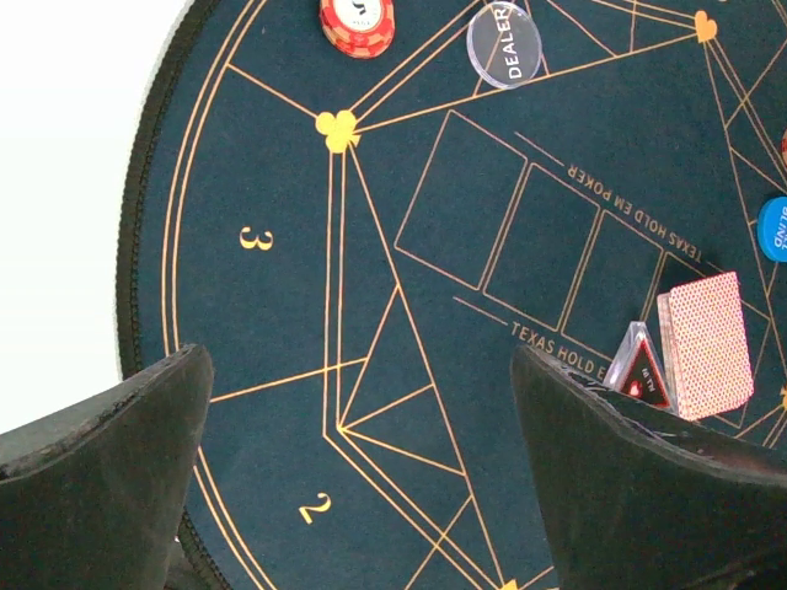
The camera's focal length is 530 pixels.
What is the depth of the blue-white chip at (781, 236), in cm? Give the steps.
True span: about 5.0 cm
Edges: (781, 197), (781, 262)
Span in pixels = 262 - 197 = 65 px
Distance = focal length * true span / span in pixels = 530 * 5.0 / 65 = 40.8 cm
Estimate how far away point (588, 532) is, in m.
0.099
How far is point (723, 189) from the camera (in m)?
0.387
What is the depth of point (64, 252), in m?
0.237
